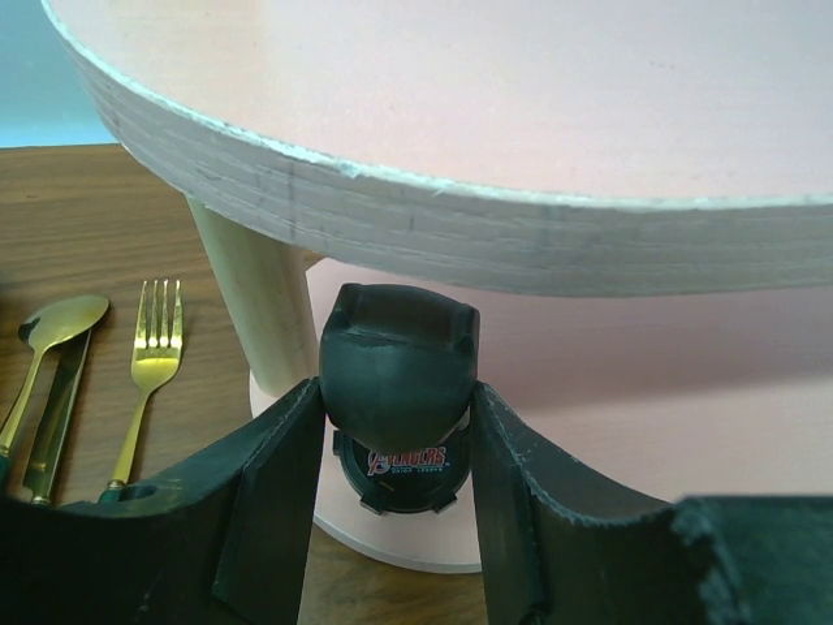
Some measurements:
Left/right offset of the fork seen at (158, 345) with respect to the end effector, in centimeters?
left 13.1 centimeters
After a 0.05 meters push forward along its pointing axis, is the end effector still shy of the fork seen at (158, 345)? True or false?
true
